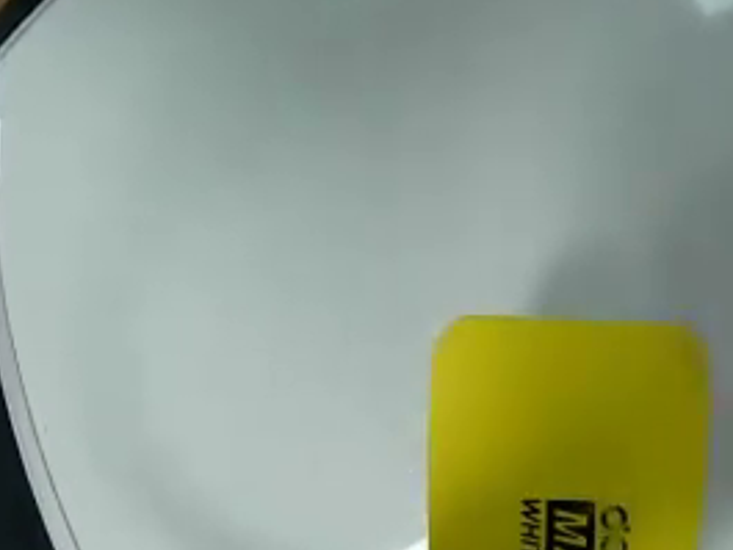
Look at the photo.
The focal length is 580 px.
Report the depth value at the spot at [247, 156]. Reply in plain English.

Relative to the camera, the spot at [247, 156] sits at a depth of 21.7 cm.

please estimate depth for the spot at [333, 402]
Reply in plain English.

The distance between the lens and the spot at [333, 402] is 18.3 cm.

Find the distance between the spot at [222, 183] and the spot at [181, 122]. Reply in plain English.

The estimated distance from the spot at [181, 122] to the spot at [222, 183] is 4.2 cm.

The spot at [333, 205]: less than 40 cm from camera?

yes

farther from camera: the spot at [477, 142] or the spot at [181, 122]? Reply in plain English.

Checking the spot at [477, 142] against the spot at [181, 122], the farther from the camera turns out to be the spot at [181, 122].

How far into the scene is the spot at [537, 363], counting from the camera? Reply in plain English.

Seen from the camera, the spot at [537, 363] lies at a depth of 8.9 cm.

